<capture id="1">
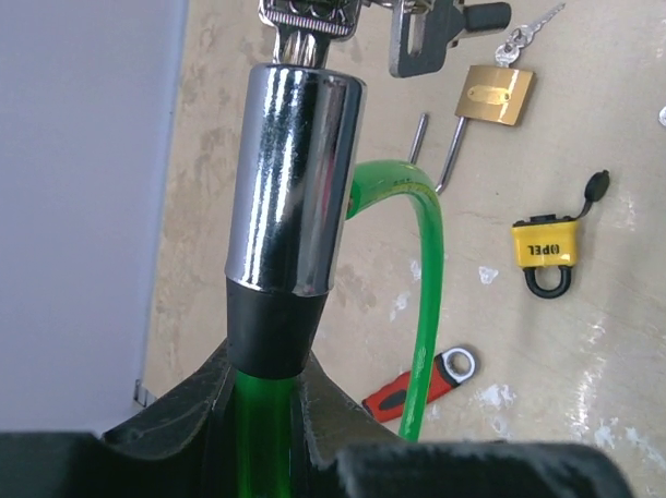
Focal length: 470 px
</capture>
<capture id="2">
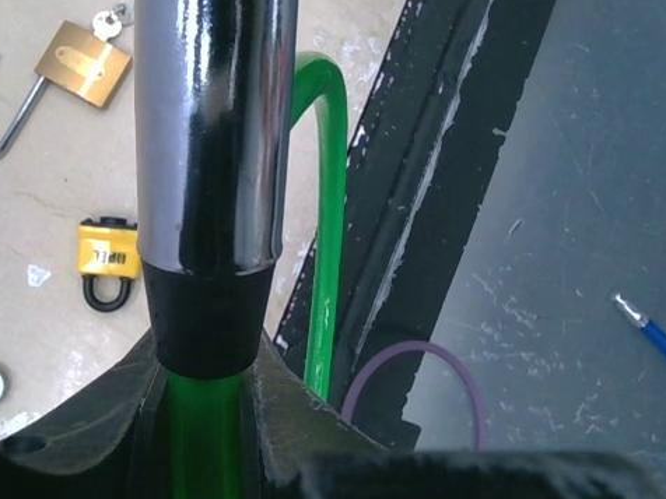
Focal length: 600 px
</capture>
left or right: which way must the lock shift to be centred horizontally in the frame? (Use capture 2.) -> right
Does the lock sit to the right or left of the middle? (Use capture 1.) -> right
